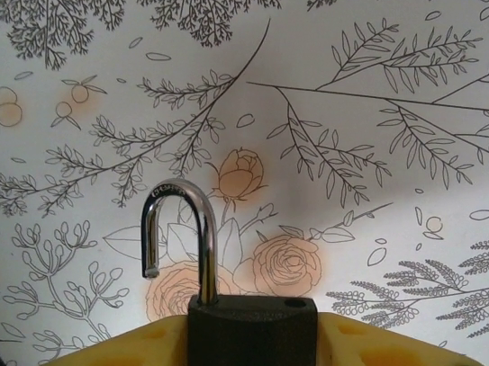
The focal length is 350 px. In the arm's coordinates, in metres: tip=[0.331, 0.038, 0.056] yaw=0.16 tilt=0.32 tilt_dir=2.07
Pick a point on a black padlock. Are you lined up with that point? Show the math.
Black padlock: at (252, 345)
Spot straight below the gripper: (252, 330)
Gap right in the image: about 0.001 m
Gap up in the image: about 0.003 m
Image right, in the arm's axes = (cos(yaw), sin(yaw)) = (cos(0.16), sin(0.16)) = (0.987, 0.159)
Image up, in the arm's axes = (-sin(yaw), cos(yaw)) = (-0.159, 0.987)
Move = gap right * image right + gap up * image up = 0.001 * (0.987, 0.159) + 0.003 * (-0.159, 0.987) = (0.001, 0.003) m
Goal = tip + move = (0.331, 0.038) + (0.001, 0.003) = (0.332, 0.041) m
Length of the move = sqrt(0.001^2 + 0.003^2) = 0.003 m
Lined up (within 0.02 m)? 0.003 < 0.02, so yes
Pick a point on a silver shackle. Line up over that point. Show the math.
Silver shackle: at (208, 242)
Spot straight below the gripper: (252, 330)
Gap right in the image: about -0.010 m
Gap up in the image: about 0.024 m
Image right, in the arm's axes = (cos(yaw), sin(yaw)) = (cos(0.16), sin(0.16)) = (0.987, 0.159)
Image up, in the arm's axes = (-sin(yaw), cos(yaw)) = (-0.159, 0.987)
Move = gap right * image right + gap up * image up = -0.010 * (0.987, 0.159) + 0.024 * (-0.159, 0.987) = (-0.014, 0.022) m
Goal = tip + move = (0.331, 0.038) + (-0.014, 0.022) = (0.317, 0.060) m
Length of the move = sqrt((-0.014)^2 + 0.022^2) = 0.026 m
Lined up to begin with (within 0.02 m)? 0.026 >= 0.02, so no
